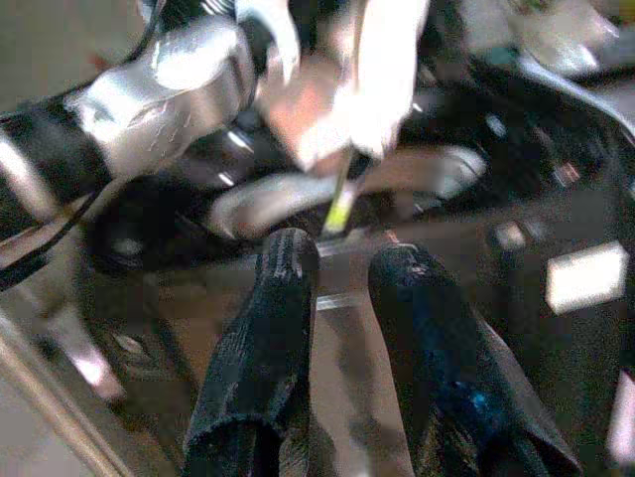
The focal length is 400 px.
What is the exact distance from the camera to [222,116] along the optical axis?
0.28 meters

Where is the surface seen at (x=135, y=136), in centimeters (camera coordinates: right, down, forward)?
(-10.9, -5.8, 23.9)

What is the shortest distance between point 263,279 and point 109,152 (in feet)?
0.66

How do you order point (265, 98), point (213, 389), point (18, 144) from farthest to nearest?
point (265, 98) > point (18, 144) > point (213, 389)

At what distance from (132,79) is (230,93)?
0.197 ft

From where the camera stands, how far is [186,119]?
25.8 cm

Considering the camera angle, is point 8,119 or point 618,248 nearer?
point 8,119

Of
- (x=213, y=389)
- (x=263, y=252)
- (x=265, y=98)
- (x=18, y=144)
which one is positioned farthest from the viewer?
(x=265, y=98)

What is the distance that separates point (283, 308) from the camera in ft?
0.23

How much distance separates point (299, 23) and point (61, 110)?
16.0 cm

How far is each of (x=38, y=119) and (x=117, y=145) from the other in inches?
1.59

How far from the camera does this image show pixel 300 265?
84mm

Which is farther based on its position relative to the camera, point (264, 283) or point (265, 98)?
point (265, 98)

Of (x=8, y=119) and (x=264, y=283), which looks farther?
(x=8, y=119)

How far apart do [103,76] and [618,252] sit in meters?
0.40

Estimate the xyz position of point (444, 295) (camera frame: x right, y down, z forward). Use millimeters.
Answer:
(22, 11, 72)

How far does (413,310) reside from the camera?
71 mm

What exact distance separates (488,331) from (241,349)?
45mm

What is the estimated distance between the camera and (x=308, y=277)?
0.266 ft

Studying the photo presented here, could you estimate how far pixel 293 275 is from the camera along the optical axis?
0.08 metres

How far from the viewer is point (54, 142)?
8.56 inches

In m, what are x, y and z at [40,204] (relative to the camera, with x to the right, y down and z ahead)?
(-0.153, -0.016, 0.219)

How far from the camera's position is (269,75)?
0.28 m
